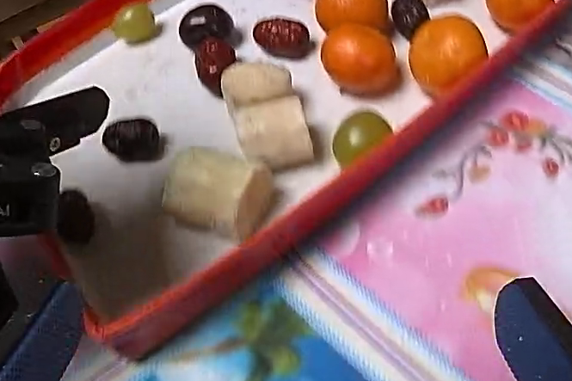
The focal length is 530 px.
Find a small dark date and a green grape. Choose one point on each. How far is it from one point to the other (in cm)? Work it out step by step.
Small dark date: at (279, 35), depth ~ 26.3 cm
Green grape: at (359, 132), depth ~ 20.5 cm
Offset in the image plane ~ 5.8 cm
Depth offset = 26.3 - 20.5 = 5.8 cm
Total distance = sqrt(offset in the image plane**2 + depth offset**2) = sqrt(5.8**2 + 5.8**2) = 8.2 cm
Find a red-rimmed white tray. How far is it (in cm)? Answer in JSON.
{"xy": [150, 276], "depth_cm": 20.0}
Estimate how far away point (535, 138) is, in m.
0.213
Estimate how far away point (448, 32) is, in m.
0.216
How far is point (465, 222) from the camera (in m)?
0.194
